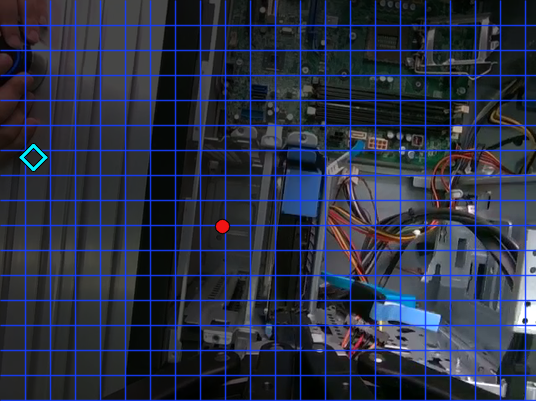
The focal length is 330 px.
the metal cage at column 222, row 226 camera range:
35.1 centimetres
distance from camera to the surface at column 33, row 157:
35.3 centimetres
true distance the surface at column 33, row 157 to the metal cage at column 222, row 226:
21.7 centimetres
